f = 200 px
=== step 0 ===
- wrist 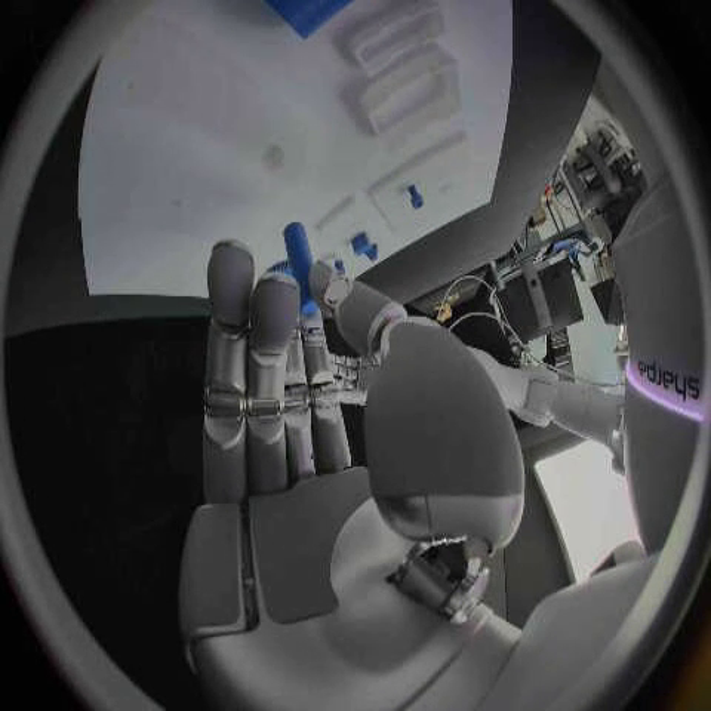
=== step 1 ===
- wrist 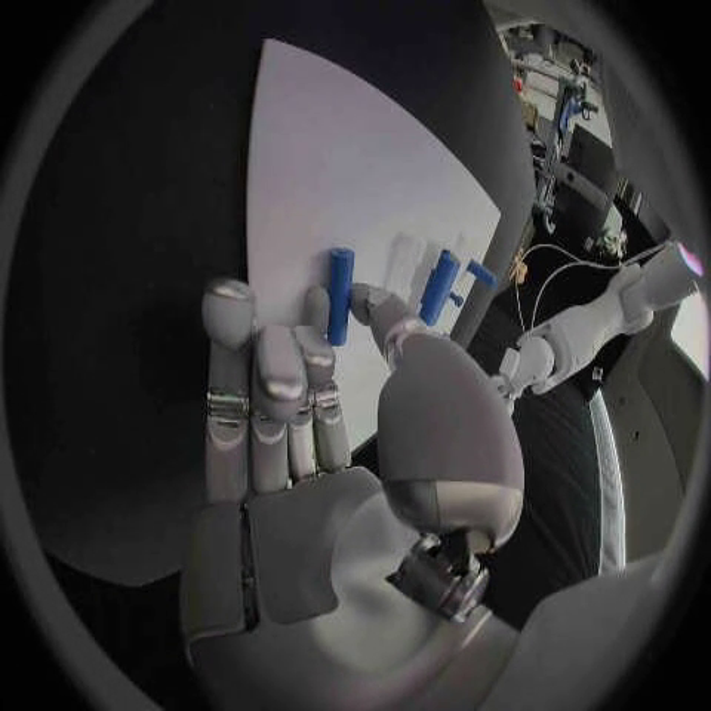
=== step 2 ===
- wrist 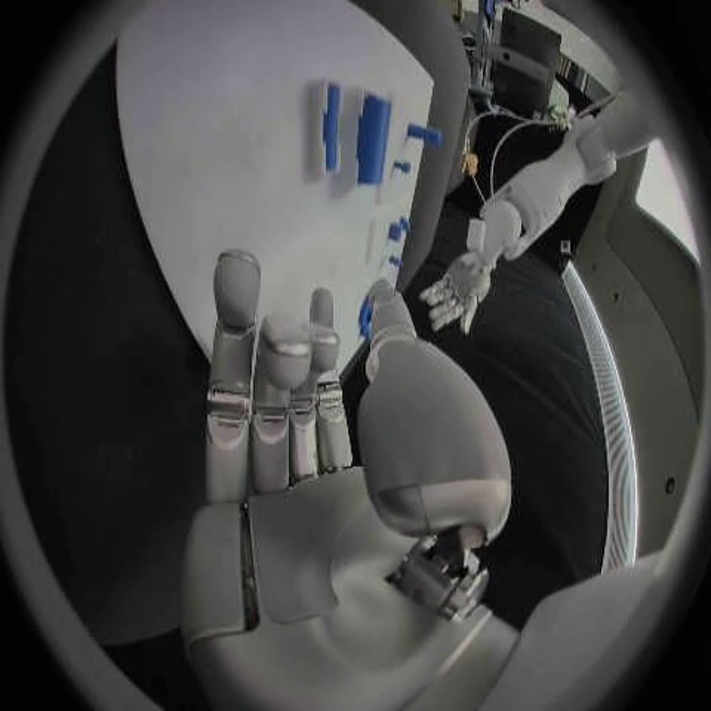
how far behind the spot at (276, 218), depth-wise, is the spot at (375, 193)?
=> The spot at (375, 193) sits 8.8 cm further back.
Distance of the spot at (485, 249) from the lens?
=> I'd estimate 34.0 cm.
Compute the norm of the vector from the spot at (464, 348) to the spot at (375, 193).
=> I get 103.3 cm.
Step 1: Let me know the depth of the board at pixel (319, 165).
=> 8.1 cm, roughly.
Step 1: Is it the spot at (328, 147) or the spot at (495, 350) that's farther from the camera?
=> The spot at (495, 350).
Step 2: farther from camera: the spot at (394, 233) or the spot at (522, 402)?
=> Farther: the spot at (522, 402)
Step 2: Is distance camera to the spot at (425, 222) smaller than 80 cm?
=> Yep.
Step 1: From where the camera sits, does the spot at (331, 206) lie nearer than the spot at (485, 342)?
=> Yep.
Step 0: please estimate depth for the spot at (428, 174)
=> Approximately 16.8 cm.
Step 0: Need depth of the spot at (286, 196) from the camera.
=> I'd estimate 15.3 cm.
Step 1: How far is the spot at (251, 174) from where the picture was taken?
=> About 6.4 cm from the camera.
